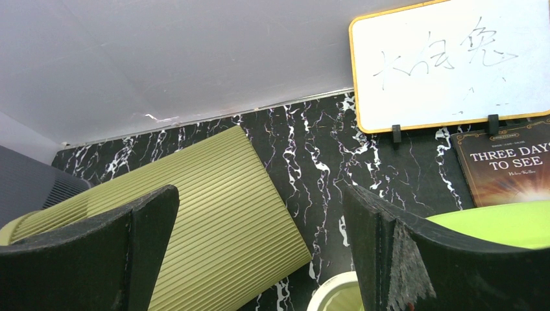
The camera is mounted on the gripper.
- depth diff the point at 90,131 - the book at 506,162: 36.8 cm
- farther item, the point at 451,44 vs the point at 41,38: The point at 41,38
- the bin at 345,297 vs the point at 459,236 closest: The point at 459,236
- measured depth of the point at 268,61: 58.7 cm
- camera depth of the point at 384,140: 52.4 cm
